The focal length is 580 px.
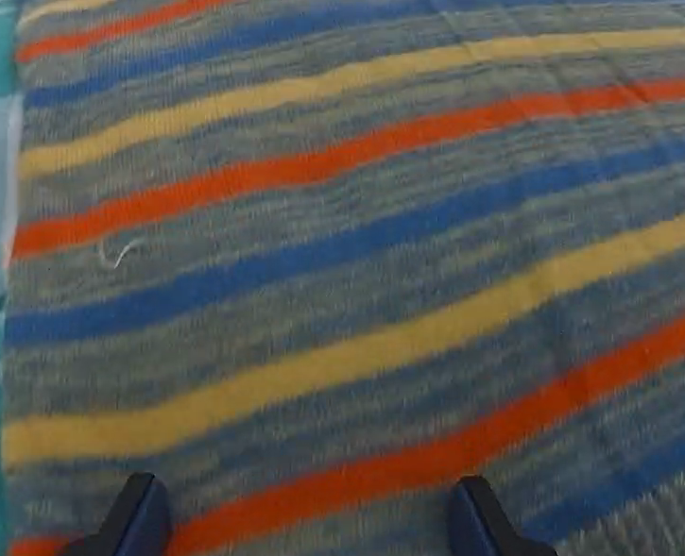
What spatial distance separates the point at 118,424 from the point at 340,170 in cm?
8.1

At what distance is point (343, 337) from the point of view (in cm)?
12.3

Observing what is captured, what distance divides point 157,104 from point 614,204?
12.9 centimetres

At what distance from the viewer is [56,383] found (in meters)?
0.12

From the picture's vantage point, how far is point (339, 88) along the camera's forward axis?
161mm

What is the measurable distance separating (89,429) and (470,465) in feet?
0.26

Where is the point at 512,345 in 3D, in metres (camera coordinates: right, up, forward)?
(0.037, -0.014, 0.122)

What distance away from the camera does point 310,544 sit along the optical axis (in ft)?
0.34

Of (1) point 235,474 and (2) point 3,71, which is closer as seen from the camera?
(1) point 235,474

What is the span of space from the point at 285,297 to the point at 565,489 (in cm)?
7.2

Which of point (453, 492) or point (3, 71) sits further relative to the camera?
point (3, 71)

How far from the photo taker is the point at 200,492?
0.11 meters

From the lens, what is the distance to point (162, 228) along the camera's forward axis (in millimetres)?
137

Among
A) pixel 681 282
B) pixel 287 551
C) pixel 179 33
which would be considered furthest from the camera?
pixel 179 33

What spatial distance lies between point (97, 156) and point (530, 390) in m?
0.13

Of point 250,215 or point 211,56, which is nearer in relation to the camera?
point 250,215

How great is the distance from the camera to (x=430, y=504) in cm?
10.6

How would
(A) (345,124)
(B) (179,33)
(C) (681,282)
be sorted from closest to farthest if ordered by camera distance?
(C) (681,282), (A) (345,124), (B) (179,33)

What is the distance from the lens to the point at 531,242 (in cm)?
13.5

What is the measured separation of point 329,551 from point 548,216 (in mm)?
93

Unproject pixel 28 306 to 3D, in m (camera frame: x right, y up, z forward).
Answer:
(-0.076, -0.005, 0.127)

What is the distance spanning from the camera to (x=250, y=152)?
5.86 inches

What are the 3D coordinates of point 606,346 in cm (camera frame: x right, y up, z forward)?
(5.9, -1.4, 12.1)
